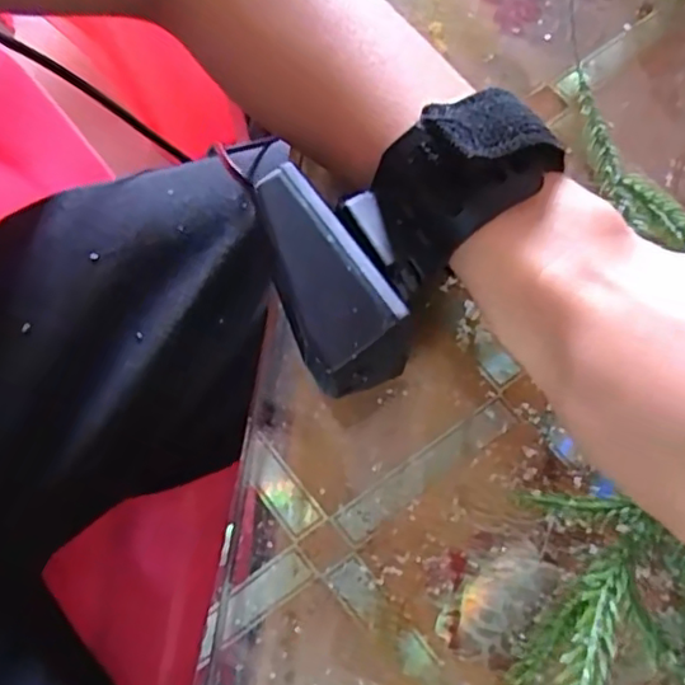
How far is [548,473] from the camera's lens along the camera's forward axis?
0.731 ft

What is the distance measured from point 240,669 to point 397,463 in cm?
7.9

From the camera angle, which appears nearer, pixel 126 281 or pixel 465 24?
pixel 465 24

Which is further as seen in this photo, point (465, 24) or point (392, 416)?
point (465, 24)

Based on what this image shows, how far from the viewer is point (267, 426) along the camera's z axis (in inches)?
9.65

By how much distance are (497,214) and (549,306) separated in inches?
1.21

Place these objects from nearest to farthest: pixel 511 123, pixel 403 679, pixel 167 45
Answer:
1. pixel 511 123
2. pixel 403 679
3. pixel 167 45

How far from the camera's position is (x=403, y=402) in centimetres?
23.3

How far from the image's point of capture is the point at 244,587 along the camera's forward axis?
9.08 inches

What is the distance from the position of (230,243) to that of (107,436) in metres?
0.12

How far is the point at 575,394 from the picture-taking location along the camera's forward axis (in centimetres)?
17.5

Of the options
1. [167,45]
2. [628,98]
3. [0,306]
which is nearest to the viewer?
[628,98]

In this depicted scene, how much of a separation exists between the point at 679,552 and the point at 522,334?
0.09 m

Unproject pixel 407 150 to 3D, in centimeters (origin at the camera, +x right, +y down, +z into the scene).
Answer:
(1.8, -5.3, 19.6)

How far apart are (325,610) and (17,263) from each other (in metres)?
0.25

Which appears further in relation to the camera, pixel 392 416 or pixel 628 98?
pixel 628 98

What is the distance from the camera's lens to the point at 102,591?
17.62 inches

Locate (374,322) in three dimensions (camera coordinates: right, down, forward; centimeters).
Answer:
(0.9, -0.6, 19.6)

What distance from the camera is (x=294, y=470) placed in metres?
0.24

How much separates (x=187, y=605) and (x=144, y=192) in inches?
9.85

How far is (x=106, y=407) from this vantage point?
14.60 inches

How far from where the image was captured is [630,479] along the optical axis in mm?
167

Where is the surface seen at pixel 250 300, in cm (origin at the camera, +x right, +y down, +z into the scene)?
(-4.6, -2.1, 36.5)
